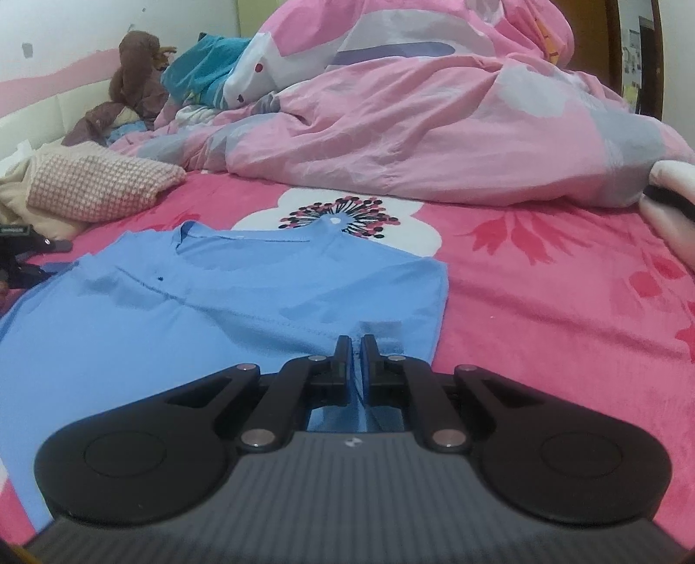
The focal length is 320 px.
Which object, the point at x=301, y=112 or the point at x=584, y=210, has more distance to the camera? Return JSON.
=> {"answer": "point at x=301, y=112"}
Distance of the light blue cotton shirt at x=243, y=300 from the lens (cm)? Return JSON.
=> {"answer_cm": 21.2}
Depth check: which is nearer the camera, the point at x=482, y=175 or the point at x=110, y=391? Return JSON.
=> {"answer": "point at x=110, y=391"}
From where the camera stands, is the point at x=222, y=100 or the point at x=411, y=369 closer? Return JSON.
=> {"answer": "point at x=411, y=369"}
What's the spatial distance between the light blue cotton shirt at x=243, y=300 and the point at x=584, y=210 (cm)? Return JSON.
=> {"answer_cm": 39.2}
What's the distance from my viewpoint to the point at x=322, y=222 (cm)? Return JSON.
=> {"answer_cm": 33.5}
